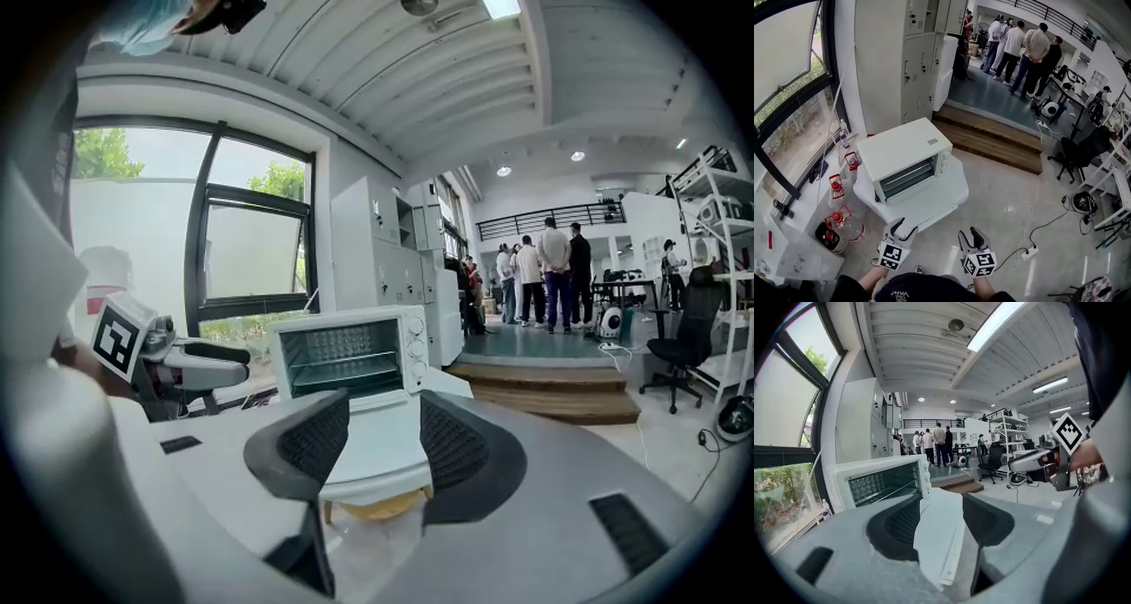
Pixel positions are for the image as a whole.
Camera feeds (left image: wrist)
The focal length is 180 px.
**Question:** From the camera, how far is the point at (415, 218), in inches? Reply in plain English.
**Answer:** In camera coordinates, the point at (415, 218) has a depth of 57.8 in.

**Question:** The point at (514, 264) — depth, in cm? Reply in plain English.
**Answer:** In camera coordinates, the point at (514, 264) has a depth of 287.2 cm.

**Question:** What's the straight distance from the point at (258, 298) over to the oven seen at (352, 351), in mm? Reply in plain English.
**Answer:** As the crow flies, the point at (258, 298) to the oven seen at (352, 351) is 904 mm.

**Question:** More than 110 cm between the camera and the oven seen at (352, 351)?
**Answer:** No.

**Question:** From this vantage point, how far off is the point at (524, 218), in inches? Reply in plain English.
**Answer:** Seen from the camera, the point at (524, 218) lies at a depth of 158.6 in.

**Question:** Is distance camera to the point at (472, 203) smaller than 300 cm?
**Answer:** No.

